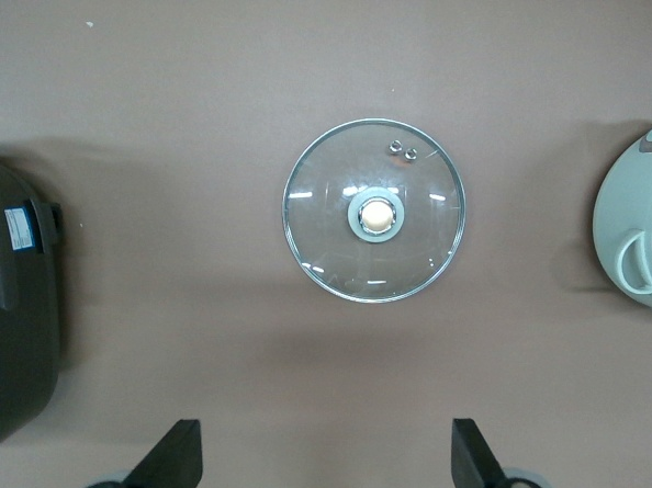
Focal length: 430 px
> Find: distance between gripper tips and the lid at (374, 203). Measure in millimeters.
~376 millimeters
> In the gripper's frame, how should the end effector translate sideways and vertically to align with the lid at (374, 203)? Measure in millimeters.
right 34 millimeters and up 109 millimeters
